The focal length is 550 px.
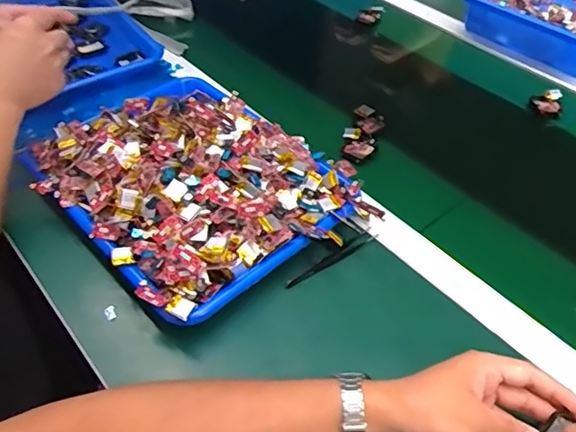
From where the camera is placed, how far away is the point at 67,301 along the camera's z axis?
53.7 cm

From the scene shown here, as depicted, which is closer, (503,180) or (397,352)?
(397,352)

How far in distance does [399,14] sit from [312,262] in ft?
2.633

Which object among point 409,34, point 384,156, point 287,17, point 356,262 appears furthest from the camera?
point 287,17

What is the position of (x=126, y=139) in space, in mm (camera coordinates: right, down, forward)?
(-178, -84, 614)

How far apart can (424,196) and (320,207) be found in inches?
5.54

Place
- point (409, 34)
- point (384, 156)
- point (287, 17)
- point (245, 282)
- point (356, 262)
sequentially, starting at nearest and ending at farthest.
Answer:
point (245, 282), point (356, 262), point (384, 156), point (409, 34), point (287, 17)

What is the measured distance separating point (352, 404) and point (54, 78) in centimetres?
47.0

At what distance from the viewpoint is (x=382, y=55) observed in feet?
3.937

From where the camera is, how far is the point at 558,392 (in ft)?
1.295

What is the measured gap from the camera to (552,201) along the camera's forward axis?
1.202m

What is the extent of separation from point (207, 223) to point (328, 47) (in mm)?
1384

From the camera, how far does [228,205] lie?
521mm

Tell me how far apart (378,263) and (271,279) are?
0.395ft

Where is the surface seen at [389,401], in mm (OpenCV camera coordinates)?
(73, 134, 392)

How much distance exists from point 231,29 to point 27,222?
112.6 centimetres

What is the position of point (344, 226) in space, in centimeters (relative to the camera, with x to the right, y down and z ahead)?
(5.9, 1.1, 56.9)

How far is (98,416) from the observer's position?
380 millimetres

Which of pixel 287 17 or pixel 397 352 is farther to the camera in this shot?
pixel 287 17

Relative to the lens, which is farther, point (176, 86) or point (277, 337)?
point (176, 86)

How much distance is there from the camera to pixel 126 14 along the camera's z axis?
2.846 feet

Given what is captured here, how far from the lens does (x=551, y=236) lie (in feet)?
3.984

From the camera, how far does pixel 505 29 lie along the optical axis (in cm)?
83.9
